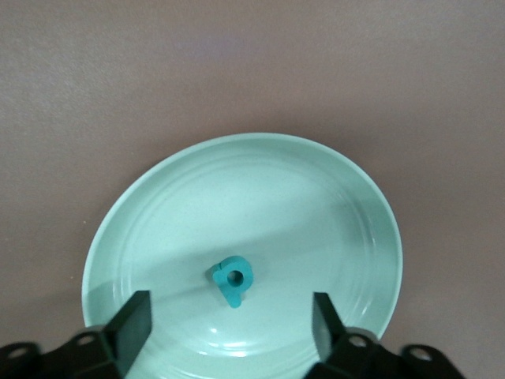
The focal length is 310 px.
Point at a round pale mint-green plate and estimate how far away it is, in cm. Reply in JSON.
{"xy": [276, 200], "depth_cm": 19.8}
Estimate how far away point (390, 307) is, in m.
0.21
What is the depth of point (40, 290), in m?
0.19
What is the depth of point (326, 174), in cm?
18.8
